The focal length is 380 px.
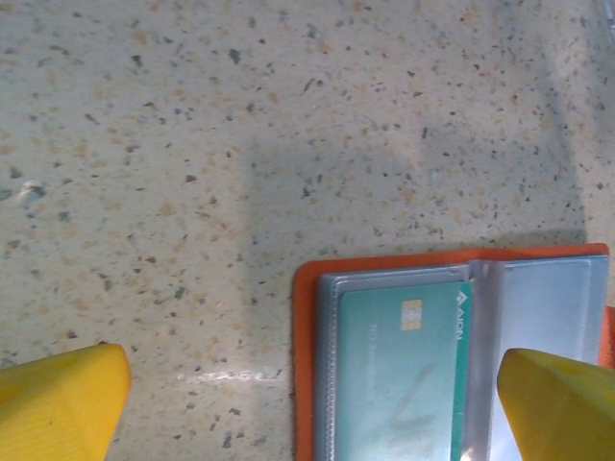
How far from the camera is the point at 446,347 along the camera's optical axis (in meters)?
0.138

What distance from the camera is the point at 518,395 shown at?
85 millimetres

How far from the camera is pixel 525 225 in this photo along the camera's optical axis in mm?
163

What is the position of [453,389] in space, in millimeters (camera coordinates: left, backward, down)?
(-56, -142, 61)

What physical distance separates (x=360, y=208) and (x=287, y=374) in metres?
0.063

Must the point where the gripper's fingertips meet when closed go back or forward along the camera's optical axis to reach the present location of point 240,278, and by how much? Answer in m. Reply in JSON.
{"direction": "forward", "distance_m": 0.028}

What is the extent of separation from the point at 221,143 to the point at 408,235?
76mm

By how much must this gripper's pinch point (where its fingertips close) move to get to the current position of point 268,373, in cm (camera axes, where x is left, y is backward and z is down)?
(1.5, -3.4, 1.5)

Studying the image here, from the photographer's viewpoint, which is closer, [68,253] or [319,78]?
[68,253]

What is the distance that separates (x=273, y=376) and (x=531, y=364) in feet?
0.262

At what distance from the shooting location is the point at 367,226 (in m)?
0.136

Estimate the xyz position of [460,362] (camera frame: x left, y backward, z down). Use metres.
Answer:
(-0.058, -0.141, 0.050)

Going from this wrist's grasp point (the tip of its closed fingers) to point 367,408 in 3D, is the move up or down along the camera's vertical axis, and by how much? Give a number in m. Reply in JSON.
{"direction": "down", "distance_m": 0.028}

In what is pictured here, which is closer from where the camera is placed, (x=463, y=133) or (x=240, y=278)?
(x=240, y=278)

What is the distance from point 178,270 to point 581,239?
182mm

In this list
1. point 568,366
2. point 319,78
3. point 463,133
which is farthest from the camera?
point 463,133

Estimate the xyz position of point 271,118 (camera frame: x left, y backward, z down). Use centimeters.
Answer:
(1.2, -12.0, -3.6)

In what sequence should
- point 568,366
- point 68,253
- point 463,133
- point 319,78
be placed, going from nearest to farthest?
1. point 568,366
2. point 68,253
3. point 319,78
4. point 463,133

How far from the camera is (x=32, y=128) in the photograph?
0.321 feet

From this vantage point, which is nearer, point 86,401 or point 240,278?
point 86,401

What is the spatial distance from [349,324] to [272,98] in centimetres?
7.8

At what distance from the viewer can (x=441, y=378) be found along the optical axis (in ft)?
0.457

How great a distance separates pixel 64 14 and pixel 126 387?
9.9 centimetres

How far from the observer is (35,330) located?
102 mm

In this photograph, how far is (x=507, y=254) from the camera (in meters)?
0.155

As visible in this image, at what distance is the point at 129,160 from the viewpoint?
10.7cm

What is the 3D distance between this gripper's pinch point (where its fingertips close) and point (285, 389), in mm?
44
